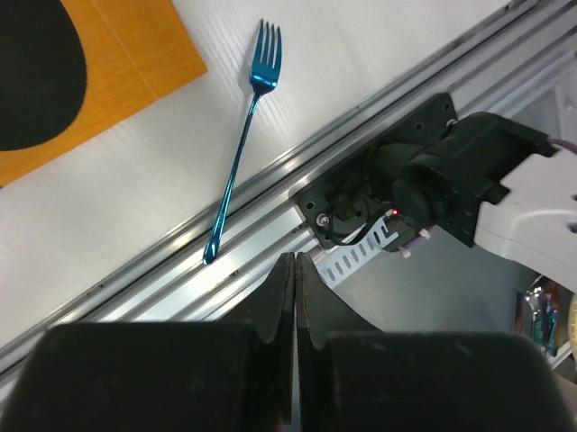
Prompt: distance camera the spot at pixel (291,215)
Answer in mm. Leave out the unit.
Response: 341

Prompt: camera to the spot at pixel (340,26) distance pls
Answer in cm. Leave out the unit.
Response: 30.7

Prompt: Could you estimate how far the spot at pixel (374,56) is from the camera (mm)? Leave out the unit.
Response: 328

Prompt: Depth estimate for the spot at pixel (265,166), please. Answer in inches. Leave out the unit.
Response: 12.6

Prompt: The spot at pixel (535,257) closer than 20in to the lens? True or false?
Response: True

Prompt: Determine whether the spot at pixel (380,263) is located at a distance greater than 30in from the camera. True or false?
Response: False

